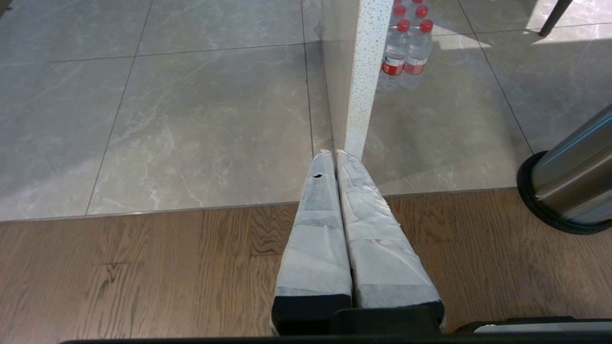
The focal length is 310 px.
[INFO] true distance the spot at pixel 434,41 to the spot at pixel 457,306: 871 mm
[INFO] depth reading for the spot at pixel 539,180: 752 mm
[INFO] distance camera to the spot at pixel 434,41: 1083 mm
